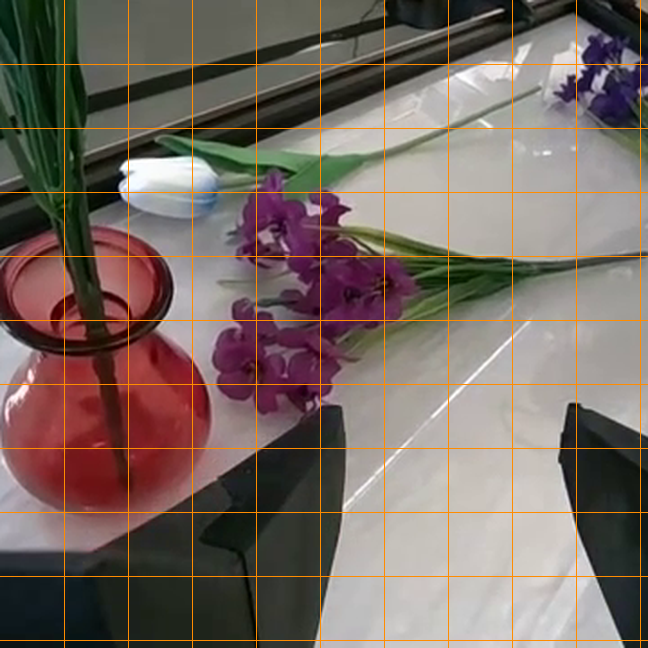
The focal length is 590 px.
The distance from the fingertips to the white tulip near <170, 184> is 23.5 centimetres.
